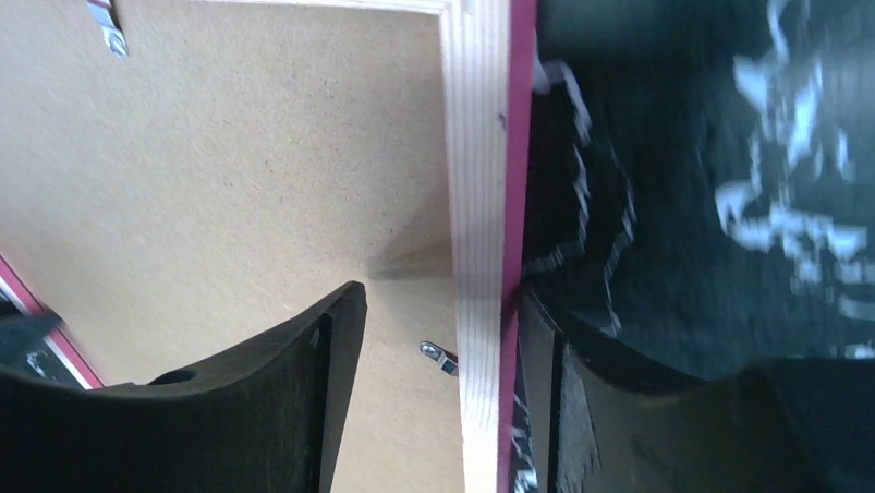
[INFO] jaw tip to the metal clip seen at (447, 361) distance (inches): 1.6
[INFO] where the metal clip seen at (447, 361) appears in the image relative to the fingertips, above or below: below
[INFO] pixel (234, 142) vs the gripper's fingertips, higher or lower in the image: higher
